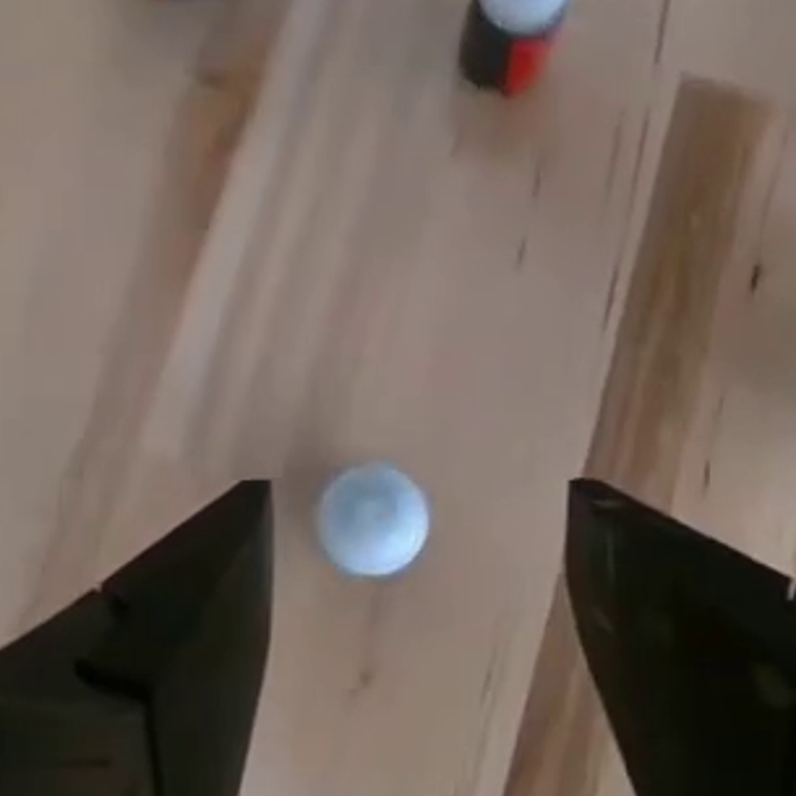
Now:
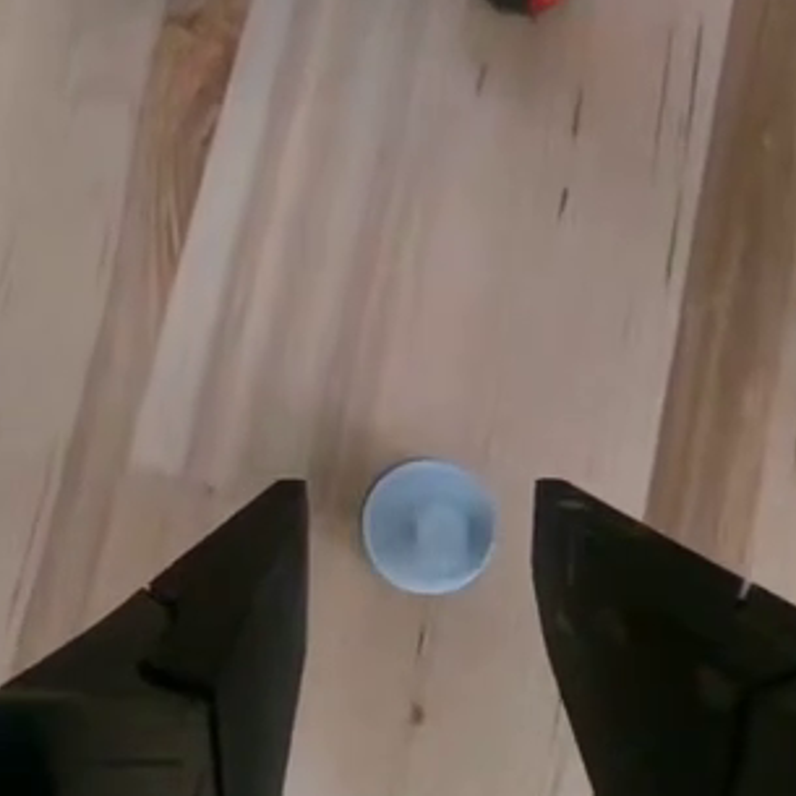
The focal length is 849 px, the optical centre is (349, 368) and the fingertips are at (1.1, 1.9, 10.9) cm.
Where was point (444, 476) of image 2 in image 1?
[394, 479]
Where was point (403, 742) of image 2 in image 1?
[349, 704]
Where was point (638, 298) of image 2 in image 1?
[576, 343]
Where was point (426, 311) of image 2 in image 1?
[397, 339]
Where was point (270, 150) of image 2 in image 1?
[274, 193]
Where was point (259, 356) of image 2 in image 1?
[254, 367]
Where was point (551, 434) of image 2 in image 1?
[495, 451]
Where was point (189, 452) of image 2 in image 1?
[189, 443]
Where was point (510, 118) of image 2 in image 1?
[480, 180]
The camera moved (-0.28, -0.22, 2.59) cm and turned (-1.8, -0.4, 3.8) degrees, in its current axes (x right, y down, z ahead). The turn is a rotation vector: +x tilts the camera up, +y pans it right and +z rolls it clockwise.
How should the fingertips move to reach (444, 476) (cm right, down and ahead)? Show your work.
Match in image 1: (394, 479)
Lens distortion: small
Corrected for the turn = (394, 479) rotated by (1.8, 0.4, -3.8) degrees = (406, 449)
Shift in x = 406 - 444 = -38 px
Pixels from centre = 406 - 349 = 57 px
Depth = (focal length · move right - pixels from centre · move ahead) / shift = (849 · (-0.28) - 57 · 2.59) / (-38) = (-237.72 - 147.63) / (-38) = -385.35 / (-38) = 10.1 cm
Right of the camera = (x - centre x) · depth / focal length = (444 - 349) · 10.1 / 849 = 1.1 cm
Down from the camera = (y - centre y) · depth / focal length = (476 - 368) · 10.1 / 849 = 1.3 cm
From the fingertips = (right, down, depth) - fingertips = (1.1, 1.3, 10.1) - (1.1, 1.9, 10.9) = (0.0, -0.6, -0.8) cm
Between the fingers? yes
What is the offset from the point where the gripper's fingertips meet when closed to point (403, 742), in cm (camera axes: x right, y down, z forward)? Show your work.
Match in image 1: (349, 704)
Lens distortion: small
Corrected for the turn = (349, 704) rotated by (1.8, 0.4, -3.8) degrees = (376, 673)
Shift in y = 673 - 742 = -69 px
Pixels from centre = 673 - 368 = 305 px
Depth = (focal length · move down - pixels from centre · move ahead) / shift = (849 · (-0.22) - 305 · 2.59) / (-69) = (-186.78 - 789.95) / (-69) = -976.73 / (-69) = 14.2 cm
Right of the camera = (x - centre x) · depth / focal length = (403 - 349) · 14.2 / 849 = 0.9 cm
Down from the camera = (y - centre y) · depth / focal length = (742 - 368) · 14.2 / 849 = 6.3 cm
From the fingertips = (right, down, depth) - fingertips = (0.9, 6.3, 14.2) - (1.1, 1.9, 10.9) = (-0.2, 4.4, 3.3) cm
Between the fingers? no
